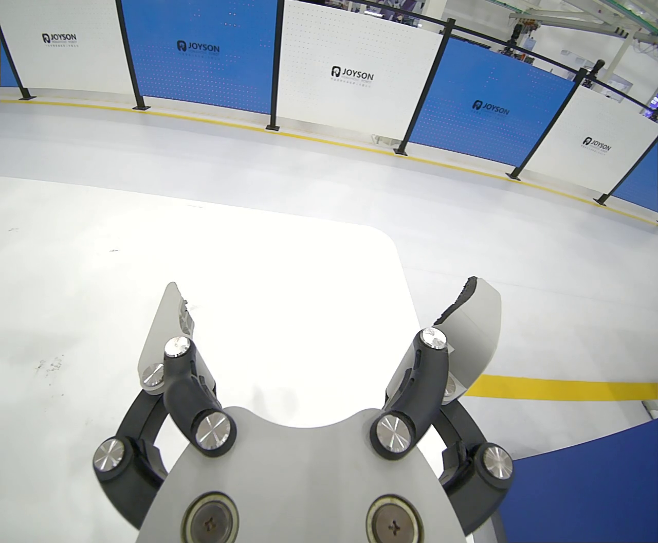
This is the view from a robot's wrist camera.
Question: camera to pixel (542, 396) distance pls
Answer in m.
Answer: Somewhere near 1.08 meters.

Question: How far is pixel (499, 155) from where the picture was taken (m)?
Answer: About 2.51 meters from the camera.

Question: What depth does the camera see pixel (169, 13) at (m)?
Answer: 1.88 meters from the camera.

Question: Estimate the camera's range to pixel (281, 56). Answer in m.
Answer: 2.06 meters or so.

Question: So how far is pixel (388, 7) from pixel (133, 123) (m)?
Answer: It comes to 2.34 meters.

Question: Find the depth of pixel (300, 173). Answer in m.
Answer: About 1.91 meters from the camera.

